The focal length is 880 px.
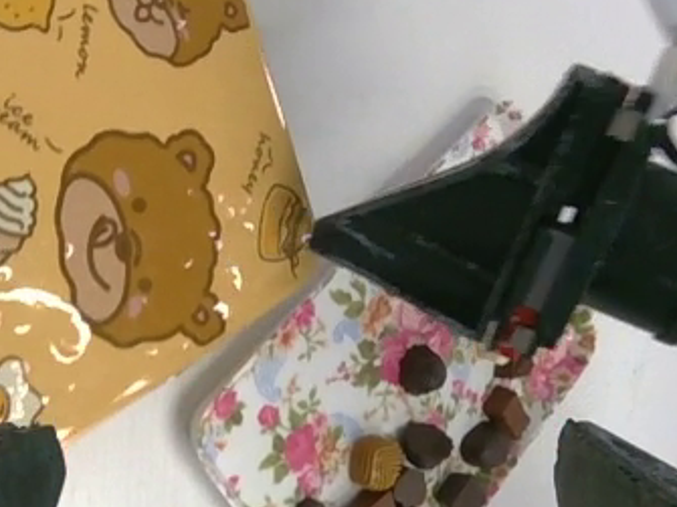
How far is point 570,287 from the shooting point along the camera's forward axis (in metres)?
0.30

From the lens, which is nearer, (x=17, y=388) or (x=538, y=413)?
(x=17, y=388)

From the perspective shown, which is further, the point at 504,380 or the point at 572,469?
the point at 504,380

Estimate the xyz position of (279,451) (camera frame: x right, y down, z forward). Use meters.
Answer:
(-0.031, 0.103, 0.451)

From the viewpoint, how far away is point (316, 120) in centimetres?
45.3

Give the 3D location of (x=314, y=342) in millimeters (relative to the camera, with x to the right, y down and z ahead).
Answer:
(-13, 47, 461)

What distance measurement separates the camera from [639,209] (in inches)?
11.66

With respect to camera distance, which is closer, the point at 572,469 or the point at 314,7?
the point at 572,469

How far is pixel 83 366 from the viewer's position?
306 mm

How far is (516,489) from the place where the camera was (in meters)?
0.61

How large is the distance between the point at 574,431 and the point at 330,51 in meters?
0.34

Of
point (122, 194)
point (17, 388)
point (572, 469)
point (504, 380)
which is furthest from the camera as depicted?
point (504, 380)

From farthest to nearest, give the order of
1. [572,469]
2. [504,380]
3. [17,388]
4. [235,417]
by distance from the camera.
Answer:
[504,380]
[235,417]
[17,388]
[572,469]

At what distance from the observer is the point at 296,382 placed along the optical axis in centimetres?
45.4

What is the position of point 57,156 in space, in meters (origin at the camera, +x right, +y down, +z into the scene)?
(-0.095, -0.032, 0.296)

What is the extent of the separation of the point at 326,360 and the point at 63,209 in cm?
20.5

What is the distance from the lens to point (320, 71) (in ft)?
1.48

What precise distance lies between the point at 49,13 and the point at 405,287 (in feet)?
0.52

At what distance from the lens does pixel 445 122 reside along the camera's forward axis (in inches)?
20.51

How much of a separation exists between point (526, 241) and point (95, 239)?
0.493 feet

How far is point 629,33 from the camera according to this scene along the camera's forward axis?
651mm
